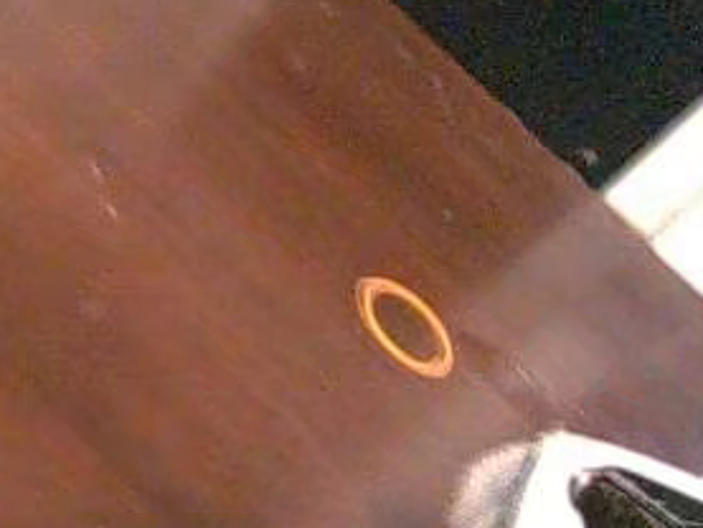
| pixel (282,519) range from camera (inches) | 10.7 |
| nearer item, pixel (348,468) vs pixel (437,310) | pixel (348,468) |
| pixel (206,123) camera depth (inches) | 16.0 |
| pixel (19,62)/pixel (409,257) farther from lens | pixel (409,257) |
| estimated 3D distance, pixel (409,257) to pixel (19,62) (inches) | 7.1 |
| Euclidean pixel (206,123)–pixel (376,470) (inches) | 6.3 |
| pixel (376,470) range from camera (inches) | 12.5 |
